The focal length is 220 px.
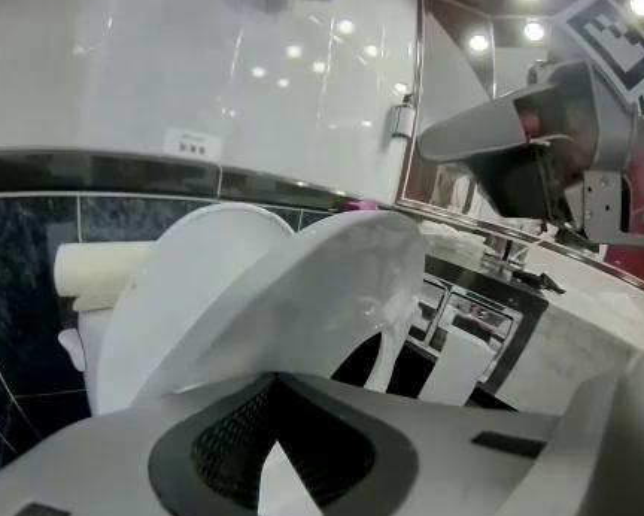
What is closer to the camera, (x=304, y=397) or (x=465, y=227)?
(x=304, y=397)

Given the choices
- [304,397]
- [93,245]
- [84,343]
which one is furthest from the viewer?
[93,245]

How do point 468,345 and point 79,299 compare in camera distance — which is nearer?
point 79,299

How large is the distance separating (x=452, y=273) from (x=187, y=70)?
629 mm

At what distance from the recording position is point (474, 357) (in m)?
0.42

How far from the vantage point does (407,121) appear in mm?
687

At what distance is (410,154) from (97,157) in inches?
38.00

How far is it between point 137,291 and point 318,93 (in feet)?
1.82

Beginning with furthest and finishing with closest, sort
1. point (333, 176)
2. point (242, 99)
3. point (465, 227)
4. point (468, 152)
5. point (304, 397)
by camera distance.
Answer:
point (465, 227) > point (333, 176) > point (242, 99) > point (468, 152) > point (304, 397)

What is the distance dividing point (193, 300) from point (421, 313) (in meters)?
0.47

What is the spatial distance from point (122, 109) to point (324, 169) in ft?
1.50

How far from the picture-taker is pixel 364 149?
662mm

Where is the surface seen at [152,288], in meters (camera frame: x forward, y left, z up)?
(0.174, 0.159, -0.030)

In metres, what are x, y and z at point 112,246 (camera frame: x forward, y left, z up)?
(0.235, 0.295, 0.017)

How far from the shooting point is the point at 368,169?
0.71 metres

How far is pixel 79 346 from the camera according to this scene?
0.575 feet

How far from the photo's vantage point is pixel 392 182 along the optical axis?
84.4 centimetres

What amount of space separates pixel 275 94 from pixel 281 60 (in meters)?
0.08

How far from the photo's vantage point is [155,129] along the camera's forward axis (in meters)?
0.27

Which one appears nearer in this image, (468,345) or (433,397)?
(468,345)

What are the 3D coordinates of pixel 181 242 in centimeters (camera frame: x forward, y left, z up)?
(19.3, 13.7, 1.6)

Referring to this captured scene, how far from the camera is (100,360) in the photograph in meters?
0.13

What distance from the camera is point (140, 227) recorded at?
0.30m
